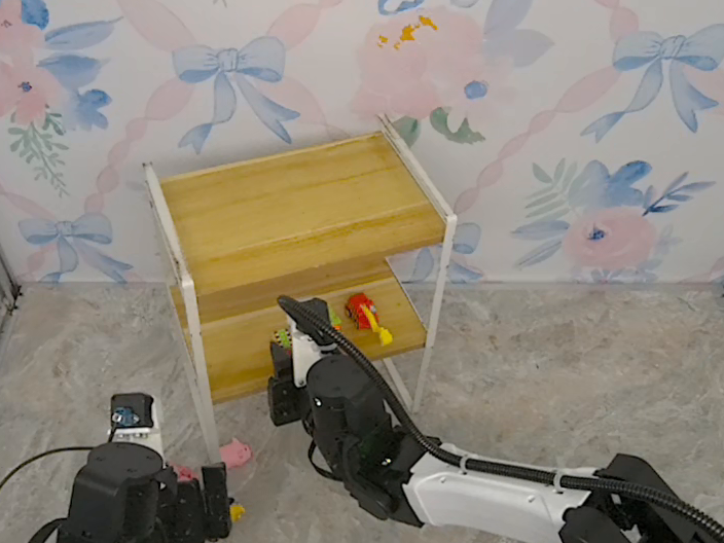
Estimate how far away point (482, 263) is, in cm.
124.6
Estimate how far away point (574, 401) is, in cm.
110.1
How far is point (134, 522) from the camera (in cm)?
55.9
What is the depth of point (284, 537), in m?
0.97
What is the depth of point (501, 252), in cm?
123.0
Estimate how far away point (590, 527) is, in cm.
54.1
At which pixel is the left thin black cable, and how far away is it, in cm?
(29, 460), 61.5 cm
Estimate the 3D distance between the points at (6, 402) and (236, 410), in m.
0.33
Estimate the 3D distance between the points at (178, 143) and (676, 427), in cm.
80.0
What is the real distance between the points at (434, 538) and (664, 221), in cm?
61.6
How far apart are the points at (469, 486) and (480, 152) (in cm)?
59.6
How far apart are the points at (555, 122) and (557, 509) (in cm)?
66.7
